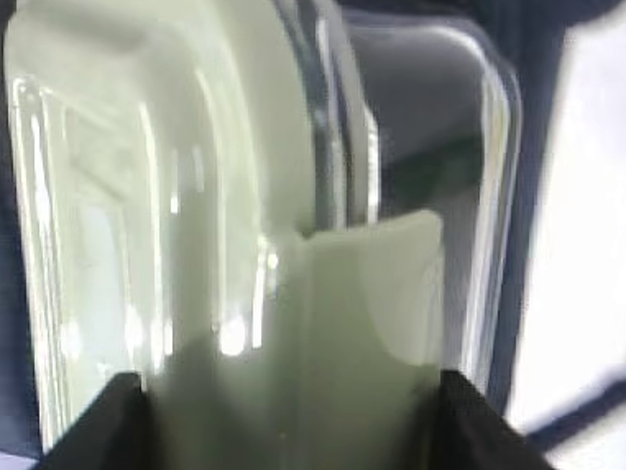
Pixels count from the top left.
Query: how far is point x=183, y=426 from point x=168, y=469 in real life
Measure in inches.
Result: approximately 0.3 inches
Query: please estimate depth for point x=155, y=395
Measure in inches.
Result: approximately 4.1 inches
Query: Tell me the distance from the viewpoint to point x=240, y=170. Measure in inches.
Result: approximately 3.4 inches
